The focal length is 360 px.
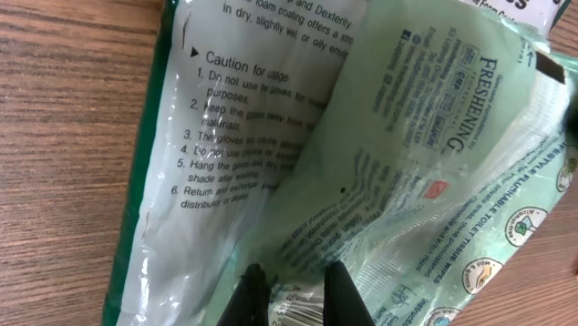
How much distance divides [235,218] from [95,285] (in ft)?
0.150

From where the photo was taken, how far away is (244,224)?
10.7cm

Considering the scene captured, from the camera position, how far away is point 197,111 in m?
0.086

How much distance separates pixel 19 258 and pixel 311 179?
0.079 metres

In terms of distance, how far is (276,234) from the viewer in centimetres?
9.9

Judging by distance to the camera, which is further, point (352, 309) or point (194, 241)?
point (194, 241)

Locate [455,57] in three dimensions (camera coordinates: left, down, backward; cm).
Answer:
(-4.0, -2.6, -8.4)

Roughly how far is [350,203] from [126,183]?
60 millimetres

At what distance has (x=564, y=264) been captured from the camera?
0.866ft

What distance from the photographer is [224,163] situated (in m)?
0.095

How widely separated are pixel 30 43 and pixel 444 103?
9.4 cm

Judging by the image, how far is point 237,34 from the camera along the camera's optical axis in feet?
0.274

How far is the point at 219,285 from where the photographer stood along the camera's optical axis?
0.356 ft

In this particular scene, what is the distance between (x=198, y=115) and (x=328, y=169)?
1.49 inches

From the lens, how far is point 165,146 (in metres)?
0.088

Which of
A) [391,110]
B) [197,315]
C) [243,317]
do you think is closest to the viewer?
[243,317]

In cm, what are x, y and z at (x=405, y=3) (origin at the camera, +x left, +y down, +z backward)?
(-3.0, -4.0, -8.9)

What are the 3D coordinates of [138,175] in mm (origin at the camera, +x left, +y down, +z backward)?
(39, 3, -95)

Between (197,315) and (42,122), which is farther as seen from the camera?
(197,315)

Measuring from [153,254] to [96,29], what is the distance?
0.186 ft

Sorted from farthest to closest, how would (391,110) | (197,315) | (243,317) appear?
(197,315), (391,110), (243,317)

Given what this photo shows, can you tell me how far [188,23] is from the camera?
0.256 feet

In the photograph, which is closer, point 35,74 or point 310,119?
point 35,74
